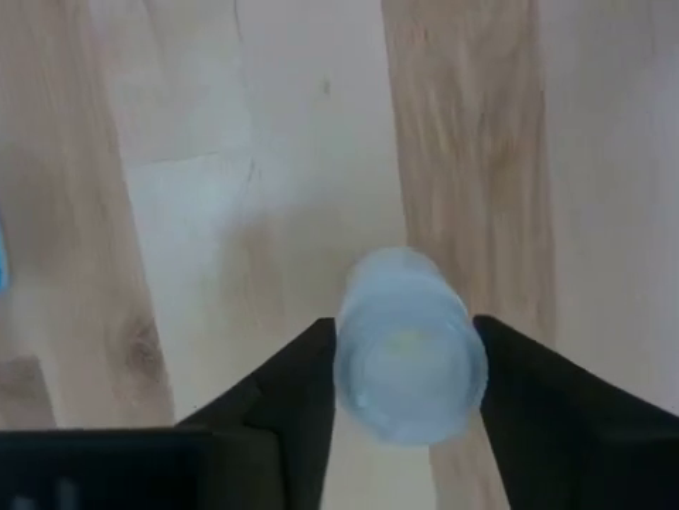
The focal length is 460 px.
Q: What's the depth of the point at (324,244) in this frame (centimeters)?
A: Looks like 14.9 cm.
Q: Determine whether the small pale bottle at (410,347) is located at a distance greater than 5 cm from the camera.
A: yes
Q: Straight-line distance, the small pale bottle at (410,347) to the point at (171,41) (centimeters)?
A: Best guess: 11.7 cm.
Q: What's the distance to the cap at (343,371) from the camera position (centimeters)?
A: Somewhere near 9.1 cm.
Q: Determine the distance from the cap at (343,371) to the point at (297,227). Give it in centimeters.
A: The distance is about 6.8 cm.
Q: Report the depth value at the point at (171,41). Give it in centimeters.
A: It's 14.1 cm away.
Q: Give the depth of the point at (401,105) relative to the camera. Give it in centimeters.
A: Depth: 14.0 cm.
